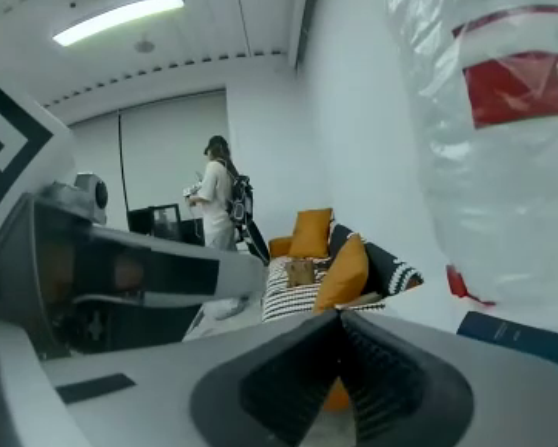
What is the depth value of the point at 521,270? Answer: ~0.14 m
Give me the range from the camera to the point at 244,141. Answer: ~2.88 m
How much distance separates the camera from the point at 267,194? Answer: ~2.86 m
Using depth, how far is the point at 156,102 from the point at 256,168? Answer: ~1.88 m
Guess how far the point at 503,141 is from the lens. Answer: ~0.12 m
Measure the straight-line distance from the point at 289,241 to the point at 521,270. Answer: ~2.15 m
